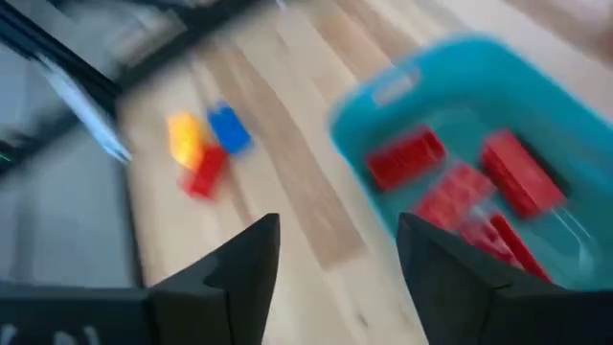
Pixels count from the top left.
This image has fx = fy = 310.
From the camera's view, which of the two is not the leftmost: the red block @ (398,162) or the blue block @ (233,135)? The red block
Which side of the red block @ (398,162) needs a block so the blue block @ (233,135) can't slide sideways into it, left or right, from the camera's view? Left
